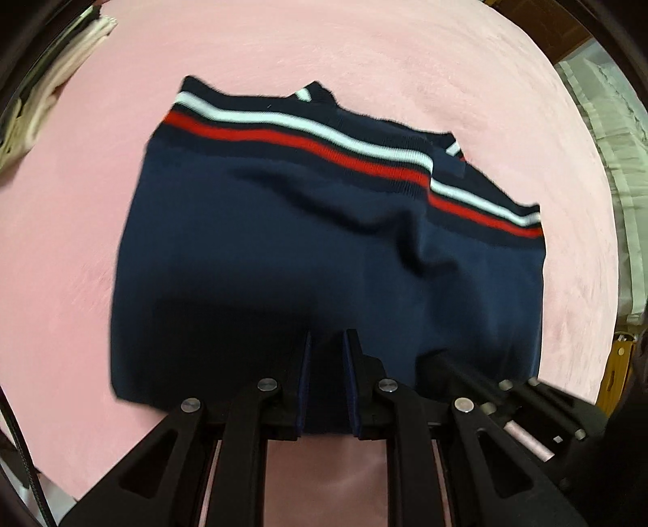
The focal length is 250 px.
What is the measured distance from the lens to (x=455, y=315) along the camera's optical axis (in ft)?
0.444

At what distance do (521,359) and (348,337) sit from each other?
0.144 metres

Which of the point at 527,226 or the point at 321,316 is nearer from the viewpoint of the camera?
the point at 321,316

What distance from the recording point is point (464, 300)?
136 mm

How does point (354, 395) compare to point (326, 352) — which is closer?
point (354, 395)

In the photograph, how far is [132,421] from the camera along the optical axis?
114 mm

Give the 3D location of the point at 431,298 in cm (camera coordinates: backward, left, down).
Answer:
(-13.6, -6.3, 1.4)

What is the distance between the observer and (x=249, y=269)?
121 mm

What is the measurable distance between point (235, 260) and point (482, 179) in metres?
0.190

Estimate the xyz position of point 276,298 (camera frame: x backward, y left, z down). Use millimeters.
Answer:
(-123, 23, 12)

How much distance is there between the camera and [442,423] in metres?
0.062

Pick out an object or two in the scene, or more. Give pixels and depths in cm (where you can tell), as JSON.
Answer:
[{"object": "navy sweater", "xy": [316, 251], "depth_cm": 12.7}, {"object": "whitish cloth", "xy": [608, 161]}]

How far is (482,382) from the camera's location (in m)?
0.099

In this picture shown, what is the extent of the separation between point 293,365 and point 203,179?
10.7 cm

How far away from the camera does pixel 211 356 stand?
0.117 metres

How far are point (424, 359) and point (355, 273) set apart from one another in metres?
0.064

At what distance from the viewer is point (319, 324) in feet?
0.410

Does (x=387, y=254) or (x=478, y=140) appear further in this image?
(x=478, y=140)
